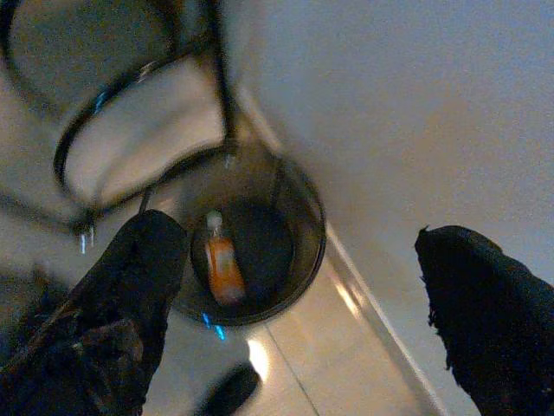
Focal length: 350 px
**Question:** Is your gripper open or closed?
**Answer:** Your gripper is open, with its two dark fingers spread wide apart.

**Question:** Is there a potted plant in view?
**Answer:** No, there isn't one.

**Question:** The orange bottle at (222,264) — depth, in meters? No need to be exact. Just the number.
**Answer:** 0.64

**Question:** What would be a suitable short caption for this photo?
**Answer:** Looking down into a round bin by a wall

**Question:** Work out how far the point at (97,295) is from the camera's viewpoint. I need it in meters. No need to be exact. Just the number.
**Answer:** 0.06

